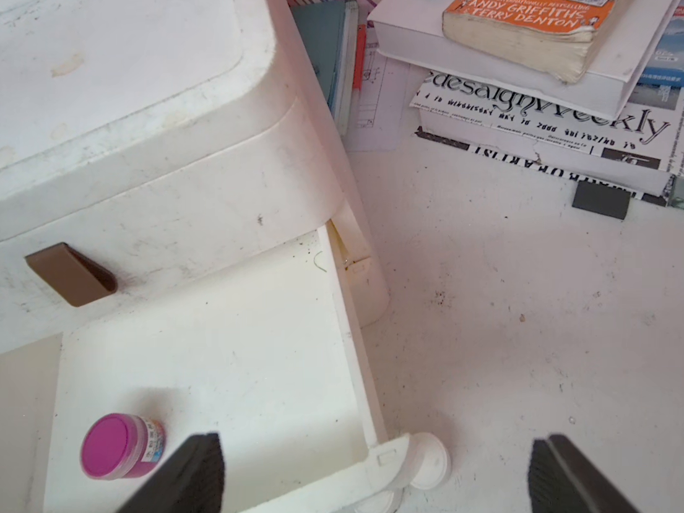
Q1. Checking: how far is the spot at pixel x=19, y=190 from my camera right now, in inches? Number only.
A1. 7.4

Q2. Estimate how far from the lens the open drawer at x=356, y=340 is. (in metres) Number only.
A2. 0.234

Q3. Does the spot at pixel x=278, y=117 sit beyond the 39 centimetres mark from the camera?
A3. no

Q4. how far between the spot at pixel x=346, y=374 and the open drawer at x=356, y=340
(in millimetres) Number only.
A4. 55

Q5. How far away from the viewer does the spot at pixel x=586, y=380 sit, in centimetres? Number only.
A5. 30.6

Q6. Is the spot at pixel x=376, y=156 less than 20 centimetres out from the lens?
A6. no

